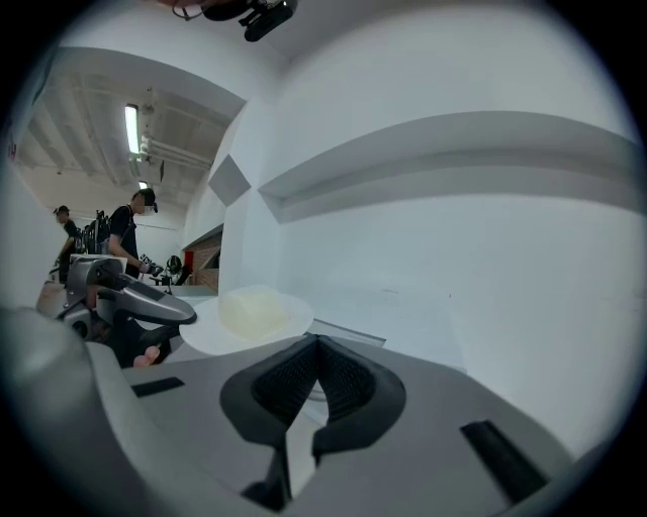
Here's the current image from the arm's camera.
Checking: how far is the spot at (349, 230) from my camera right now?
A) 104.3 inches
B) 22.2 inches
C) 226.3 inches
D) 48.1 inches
B
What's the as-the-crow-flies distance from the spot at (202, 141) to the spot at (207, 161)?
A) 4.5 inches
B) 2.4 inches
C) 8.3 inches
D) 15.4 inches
D
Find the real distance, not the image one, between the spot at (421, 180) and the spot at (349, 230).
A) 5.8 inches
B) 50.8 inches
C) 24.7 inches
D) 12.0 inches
D
